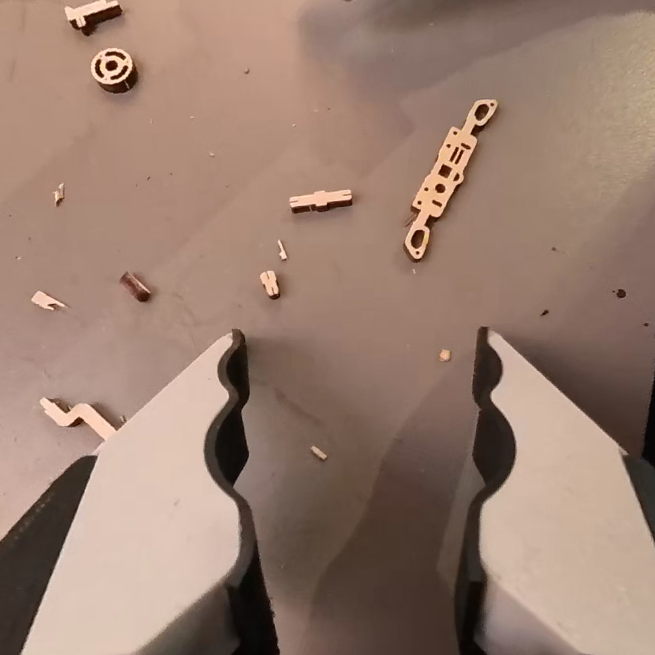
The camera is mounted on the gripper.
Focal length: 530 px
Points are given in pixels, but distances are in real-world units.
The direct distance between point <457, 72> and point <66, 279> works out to 0.136 m.
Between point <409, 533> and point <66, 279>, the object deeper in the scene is point <66, 279>.
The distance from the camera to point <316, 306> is 0.157 m.
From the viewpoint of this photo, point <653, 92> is 0.170 m away.
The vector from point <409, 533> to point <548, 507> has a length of 0.069 m.
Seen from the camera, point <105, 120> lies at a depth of 0.178 m.
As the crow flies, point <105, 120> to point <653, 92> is 0.171 m.
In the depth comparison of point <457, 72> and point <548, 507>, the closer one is point <548, 507>.
